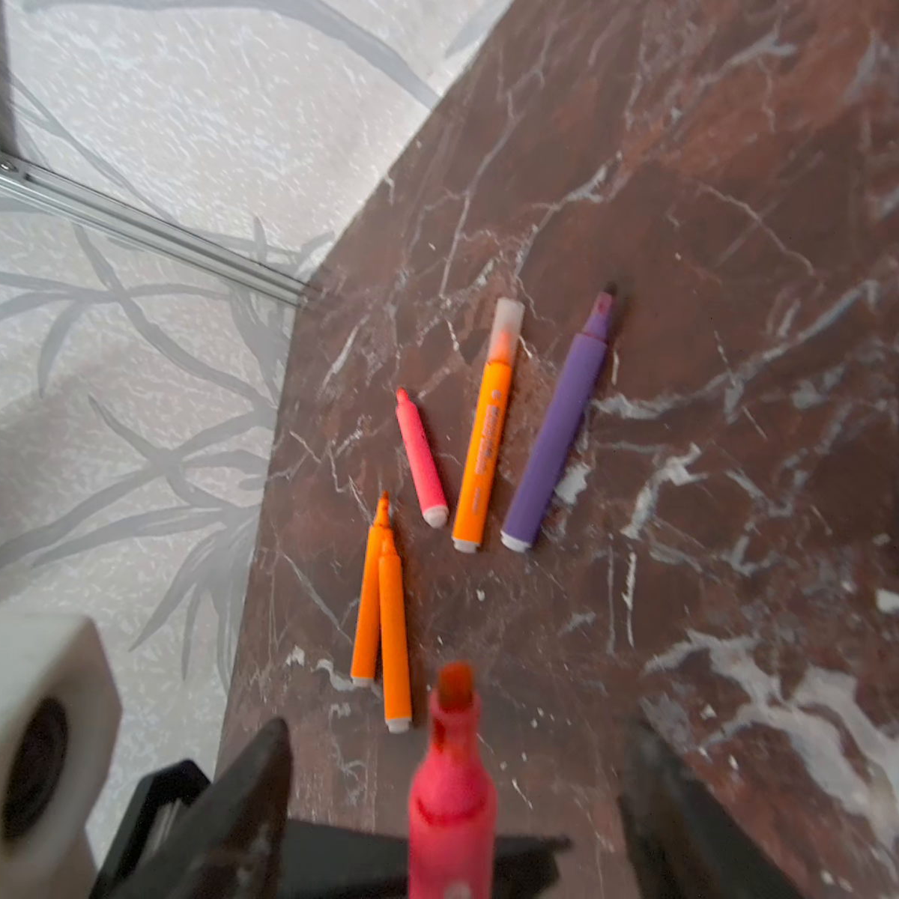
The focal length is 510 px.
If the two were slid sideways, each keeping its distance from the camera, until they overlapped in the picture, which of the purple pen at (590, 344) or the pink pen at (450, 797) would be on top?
the pink pen
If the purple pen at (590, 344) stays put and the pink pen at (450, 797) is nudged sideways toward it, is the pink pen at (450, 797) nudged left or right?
right
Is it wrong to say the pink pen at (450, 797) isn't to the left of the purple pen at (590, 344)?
yes
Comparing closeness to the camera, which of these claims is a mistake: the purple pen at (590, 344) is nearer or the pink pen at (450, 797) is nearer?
the purple pen is nearer
